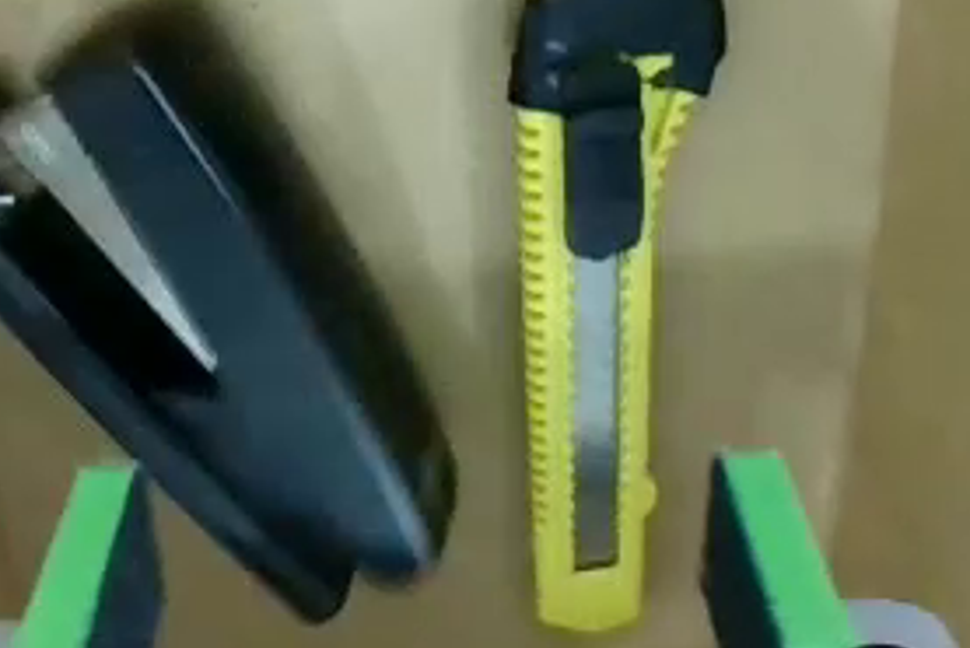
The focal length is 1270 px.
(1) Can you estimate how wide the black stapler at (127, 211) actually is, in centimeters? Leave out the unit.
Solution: 5.4
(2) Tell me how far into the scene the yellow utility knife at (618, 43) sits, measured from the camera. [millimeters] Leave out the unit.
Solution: 209
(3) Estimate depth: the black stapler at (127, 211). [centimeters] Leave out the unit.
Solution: 19.6
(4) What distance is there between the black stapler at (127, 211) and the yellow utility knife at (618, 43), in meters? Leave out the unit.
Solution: 0.084
